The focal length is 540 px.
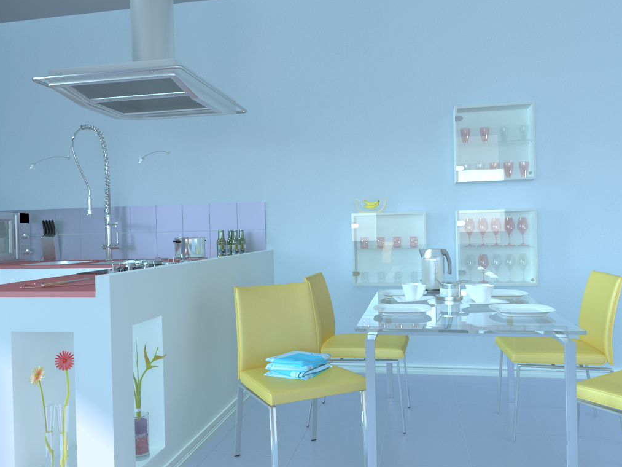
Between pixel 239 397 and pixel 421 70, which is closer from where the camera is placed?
pixel 239 397

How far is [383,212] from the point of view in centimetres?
333

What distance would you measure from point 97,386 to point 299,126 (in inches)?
90.4

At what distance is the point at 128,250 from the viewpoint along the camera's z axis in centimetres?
381

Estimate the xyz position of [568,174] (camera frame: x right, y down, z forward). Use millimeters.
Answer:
(1548, -356, 3272)

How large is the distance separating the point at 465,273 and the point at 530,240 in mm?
417

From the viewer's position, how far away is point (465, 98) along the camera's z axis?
3.38 meters

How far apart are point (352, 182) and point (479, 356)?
135 centimetres

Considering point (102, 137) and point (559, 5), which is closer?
point (559, 5)

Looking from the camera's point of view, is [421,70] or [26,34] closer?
[421,70]

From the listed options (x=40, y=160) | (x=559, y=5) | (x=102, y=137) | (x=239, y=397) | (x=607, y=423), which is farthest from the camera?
(x=102, y=137)

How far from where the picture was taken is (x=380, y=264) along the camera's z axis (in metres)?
3.33

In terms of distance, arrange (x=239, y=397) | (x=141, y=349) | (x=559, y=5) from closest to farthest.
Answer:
(x=141, y=349) → (x=239, y=397) → (x=559, y=5)

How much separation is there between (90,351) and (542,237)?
2.66 metres

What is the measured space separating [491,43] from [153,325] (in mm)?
2625

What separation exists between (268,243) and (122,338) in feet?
6.30

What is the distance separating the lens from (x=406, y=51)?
3447 millimetres

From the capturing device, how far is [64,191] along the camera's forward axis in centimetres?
392

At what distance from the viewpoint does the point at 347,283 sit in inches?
139

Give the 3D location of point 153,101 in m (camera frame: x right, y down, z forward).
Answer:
(-0.76, -0.64, 2.63)

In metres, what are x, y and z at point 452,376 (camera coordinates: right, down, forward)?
(0.87, 0.88, 3.36)

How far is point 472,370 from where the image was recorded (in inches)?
133

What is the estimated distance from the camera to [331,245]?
355cm
